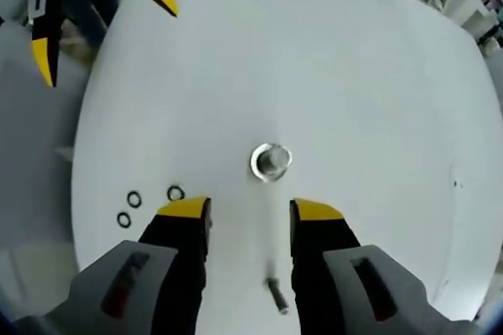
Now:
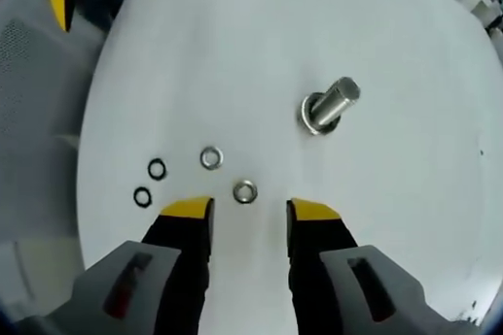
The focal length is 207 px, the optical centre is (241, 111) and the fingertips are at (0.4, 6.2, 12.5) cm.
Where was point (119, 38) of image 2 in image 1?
[102, 72]
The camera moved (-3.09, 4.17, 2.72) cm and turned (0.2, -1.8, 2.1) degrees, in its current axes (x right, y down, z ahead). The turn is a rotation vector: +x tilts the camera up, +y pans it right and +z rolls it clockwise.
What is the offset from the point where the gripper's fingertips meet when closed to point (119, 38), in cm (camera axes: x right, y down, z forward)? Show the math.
In image 1: (102, 72)
Lens distortion: too large to triangulate
Depth ≈ 20.8 cm
Right of the camera ≈ -14.8 cm
Down from the camera ≈ -8.9 cm
Offset = (right, down, depth) − fingertips = (-14.8, -8.9, 20.8) − (0.4, 6.2, 12.5) = (-15.2, -15.1, 8.3) cm
Would the fingertips close on that exact spot? no
